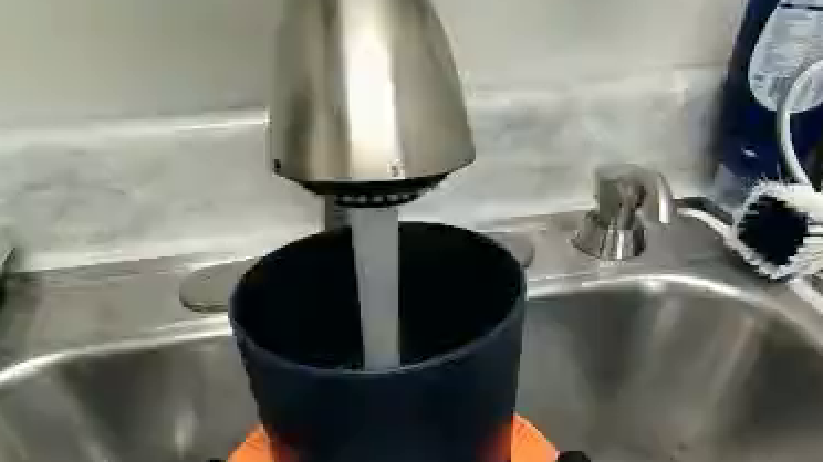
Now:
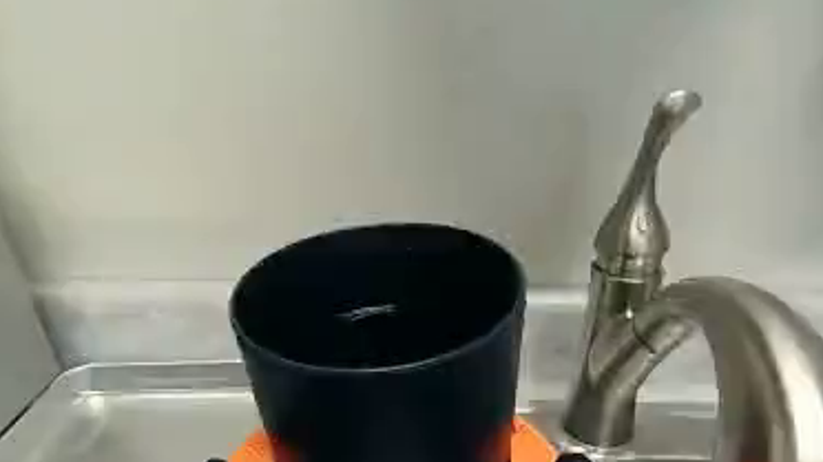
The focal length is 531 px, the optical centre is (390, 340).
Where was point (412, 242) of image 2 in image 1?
moved
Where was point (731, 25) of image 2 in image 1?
out of view
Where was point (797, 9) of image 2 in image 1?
out of view
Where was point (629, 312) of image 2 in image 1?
hidden
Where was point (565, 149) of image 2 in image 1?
out of view
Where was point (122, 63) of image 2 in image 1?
out of view
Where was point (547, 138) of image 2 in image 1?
out of view
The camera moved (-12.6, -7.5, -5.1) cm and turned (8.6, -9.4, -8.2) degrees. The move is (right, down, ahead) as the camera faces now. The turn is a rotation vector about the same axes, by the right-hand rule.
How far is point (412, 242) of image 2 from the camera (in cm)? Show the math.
Same point in image 1: it moved, so can't triangulate
Depth: about 14.7 cm
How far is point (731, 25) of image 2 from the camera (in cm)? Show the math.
Same point in image 1: out of view, so can't triangulate
Depth: about 38.3 cm
